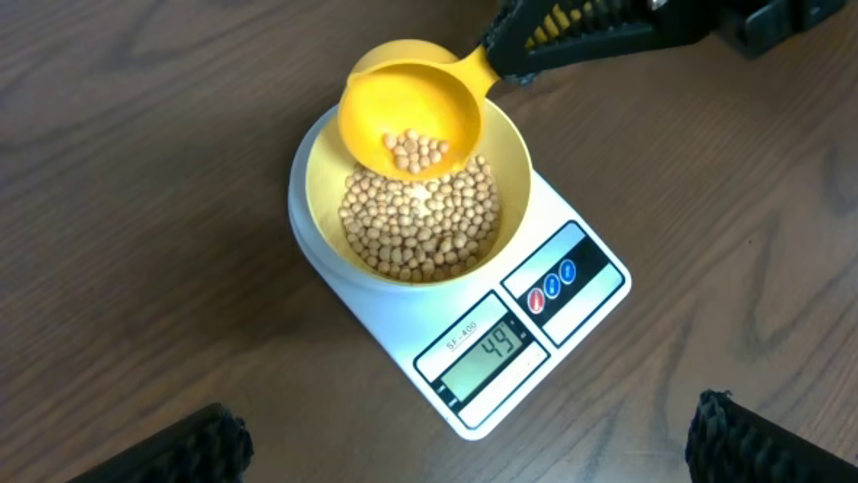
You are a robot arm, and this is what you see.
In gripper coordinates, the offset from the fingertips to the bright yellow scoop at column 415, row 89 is 23 mm left, 49 mm up and 149 mm forward.
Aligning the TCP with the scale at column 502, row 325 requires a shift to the right.
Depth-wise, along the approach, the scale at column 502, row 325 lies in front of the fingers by 177 mm.
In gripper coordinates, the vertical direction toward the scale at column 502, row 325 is down.
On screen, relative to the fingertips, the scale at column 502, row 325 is higher.
